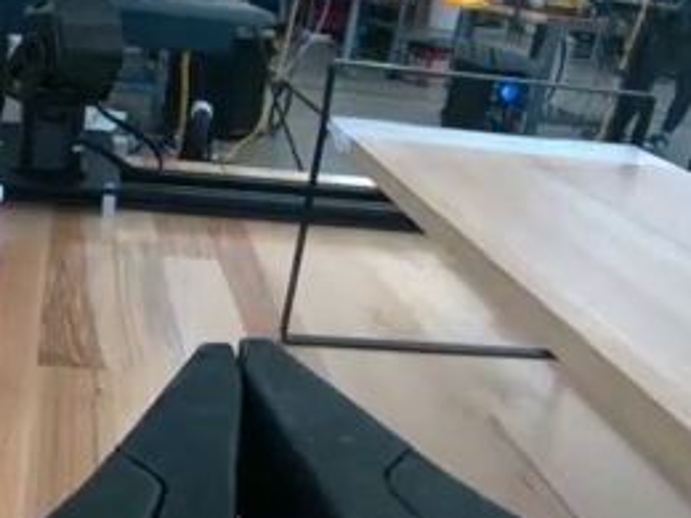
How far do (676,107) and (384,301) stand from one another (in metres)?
4.006

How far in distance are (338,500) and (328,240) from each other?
0.702 metres

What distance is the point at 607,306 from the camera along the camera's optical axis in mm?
294

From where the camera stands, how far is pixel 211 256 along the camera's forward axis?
67.2 cm

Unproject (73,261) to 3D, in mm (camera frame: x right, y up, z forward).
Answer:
(-200, -2, 611)

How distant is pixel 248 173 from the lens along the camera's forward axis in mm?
862

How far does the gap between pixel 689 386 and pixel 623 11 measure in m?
4.367

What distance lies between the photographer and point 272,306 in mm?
608

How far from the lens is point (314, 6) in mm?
4212

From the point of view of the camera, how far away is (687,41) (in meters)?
4.264

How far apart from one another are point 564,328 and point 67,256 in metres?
0.432

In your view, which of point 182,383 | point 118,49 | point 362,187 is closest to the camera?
point 182,383

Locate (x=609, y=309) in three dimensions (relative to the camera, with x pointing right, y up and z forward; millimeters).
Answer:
(80, -16, 292)

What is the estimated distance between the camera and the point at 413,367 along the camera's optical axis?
56.5 cm

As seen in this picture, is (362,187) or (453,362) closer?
(453,362)

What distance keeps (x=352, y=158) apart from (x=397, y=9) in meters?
3.926

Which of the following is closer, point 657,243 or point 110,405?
point 657,243

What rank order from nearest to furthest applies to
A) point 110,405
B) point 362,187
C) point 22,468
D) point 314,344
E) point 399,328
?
point 22,468 < point 110,405 < point 314,344 < point 399,328 < point 362,187

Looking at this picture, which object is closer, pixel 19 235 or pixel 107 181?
pixel 19 235

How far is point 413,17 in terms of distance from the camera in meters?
4.321

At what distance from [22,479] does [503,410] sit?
28.8cm

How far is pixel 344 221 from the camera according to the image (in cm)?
81.6

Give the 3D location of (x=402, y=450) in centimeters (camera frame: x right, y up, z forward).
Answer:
(0.5, -1.7, 7.8)
